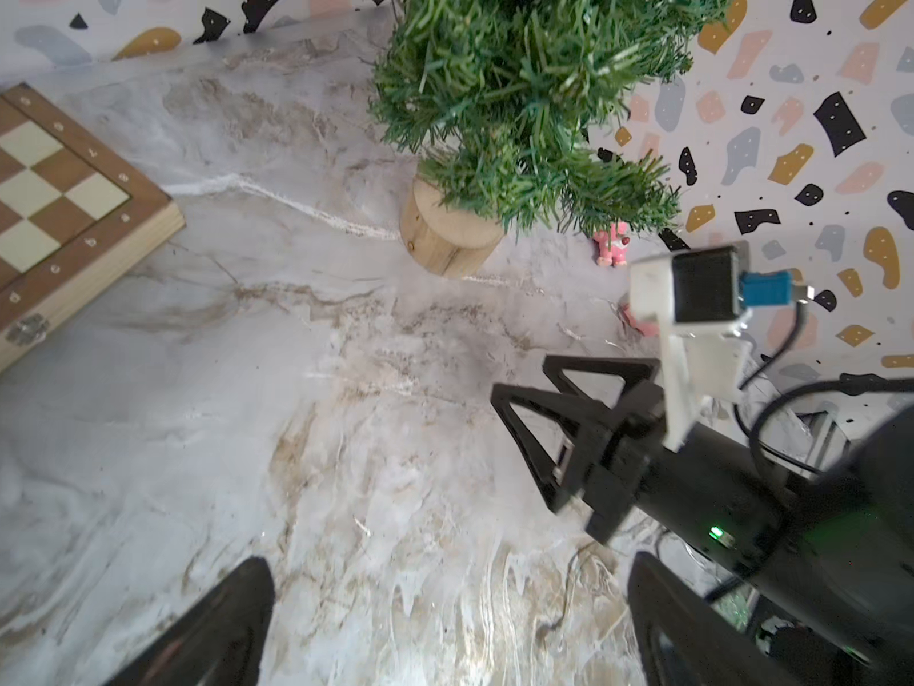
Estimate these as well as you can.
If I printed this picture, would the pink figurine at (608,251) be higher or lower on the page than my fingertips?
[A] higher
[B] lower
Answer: A
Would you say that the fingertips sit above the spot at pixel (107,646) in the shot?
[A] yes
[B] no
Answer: A
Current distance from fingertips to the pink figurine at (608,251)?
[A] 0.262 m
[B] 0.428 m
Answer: B
